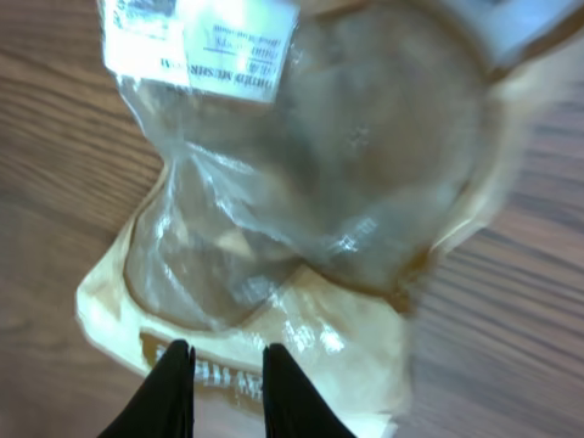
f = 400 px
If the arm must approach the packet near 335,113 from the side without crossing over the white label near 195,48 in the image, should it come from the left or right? Right.
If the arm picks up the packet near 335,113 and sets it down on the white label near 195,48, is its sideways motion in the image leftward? Yes.
